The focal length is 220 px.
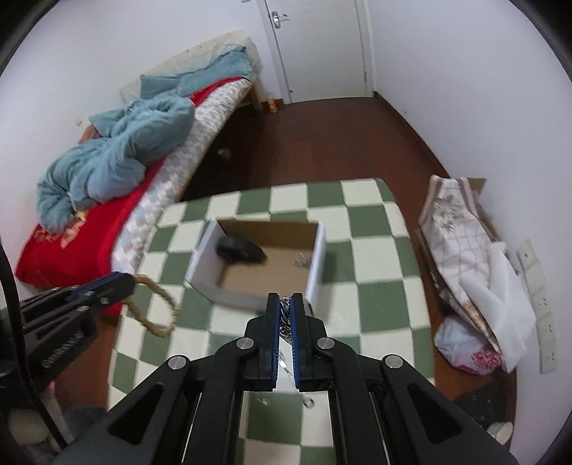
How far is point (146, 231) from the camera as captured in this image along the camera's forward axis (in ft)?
1.716

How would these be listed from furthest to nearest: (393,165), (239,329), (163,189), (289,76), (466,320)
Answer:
(289,76) > (393,165) > (163,189) > (466,320) > (239,329)

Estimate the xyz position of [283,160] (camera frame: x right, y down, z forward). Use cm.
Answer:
(-1.0, -52.1, 132.9)

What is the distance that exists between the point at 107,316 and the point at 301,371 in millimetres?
1348

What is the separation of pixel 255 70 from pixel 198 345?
2.188 meters

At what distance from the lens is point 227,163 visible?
1.447 metres

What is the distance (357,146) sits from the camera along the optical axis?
1290 millimetres

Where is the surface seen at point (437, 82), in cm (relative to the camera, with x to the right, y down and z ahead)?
(79.7, -83.9, 70.9)

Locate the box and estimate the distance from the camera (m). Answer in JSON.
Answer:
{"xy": [250, 297], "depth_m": 0.274}

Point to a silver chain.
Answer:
[285,318]

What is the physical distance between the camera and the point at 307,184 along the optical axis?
0.468m

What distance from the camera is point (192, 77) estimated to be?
1501 mm

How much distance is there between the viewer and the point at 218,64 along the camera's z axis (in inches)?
56.65

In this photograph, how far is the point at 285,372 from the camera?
263 mm

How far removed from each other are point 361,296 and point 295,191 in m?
0.260

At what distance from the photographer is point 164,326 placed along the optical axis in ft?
1.100

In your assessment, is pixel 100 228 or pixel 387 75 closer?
pixel 100 228

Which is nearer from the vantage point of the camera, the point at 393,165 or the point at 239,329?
the point at 239,329

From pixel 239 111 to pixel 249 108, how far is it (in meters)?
0.123
